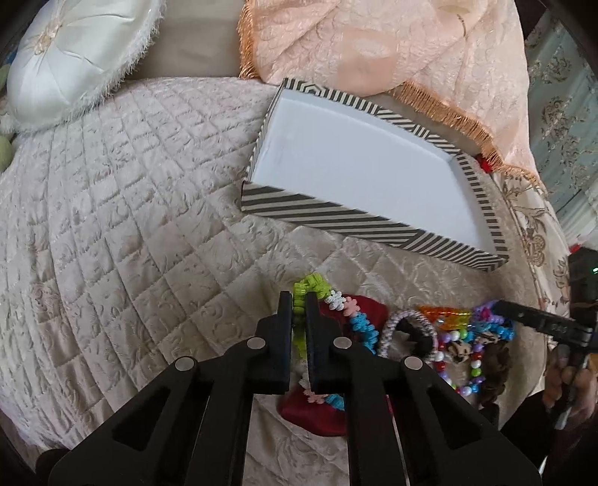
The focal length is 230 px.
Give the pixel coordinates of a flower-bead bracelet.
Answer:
(310,286)

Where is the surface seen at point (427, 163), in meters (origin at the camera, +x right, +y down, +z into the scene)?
(0.208, -0.128, 0.306)

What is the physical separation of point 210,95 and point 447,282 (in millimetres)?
388

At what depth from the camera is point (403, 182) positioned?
258mm

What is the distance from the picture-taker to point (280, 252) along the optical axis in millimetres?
173

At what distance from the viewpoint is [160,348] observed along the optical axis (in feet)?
0.382

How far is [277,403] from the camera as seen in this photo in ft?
0.388

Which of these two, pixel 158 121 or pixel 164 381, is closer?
pixel 164 381

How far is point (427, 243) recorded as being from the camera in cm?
18.9

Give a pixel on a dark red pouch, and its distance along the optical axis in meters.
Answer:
[368,310], 0.151 meters

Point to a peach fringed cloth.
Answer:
(373, 45)

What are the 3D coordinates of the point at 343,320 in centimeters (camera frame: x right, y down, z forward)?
(2.9, 4.7, 13.6)

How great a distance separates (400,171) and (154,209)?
11.15 inches

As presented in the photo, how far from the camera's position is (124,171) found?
0.176 metres

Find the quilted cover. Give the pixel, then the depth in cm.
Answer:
(111, 224), 14.8 cm

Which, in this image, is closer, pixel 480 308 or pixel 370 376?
pixel 370 376

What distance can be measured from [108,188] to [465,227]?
1.410ft

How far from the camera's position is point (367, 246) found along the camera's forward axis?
0.198 metres

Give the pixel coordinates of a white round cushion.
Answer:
(71, 63)

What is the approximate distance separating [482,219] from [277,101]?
1.125 feet

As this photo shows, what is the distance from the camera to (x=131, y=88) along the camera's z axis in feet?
0.828

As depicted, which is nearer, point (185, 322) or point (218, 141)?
point (185, 322)
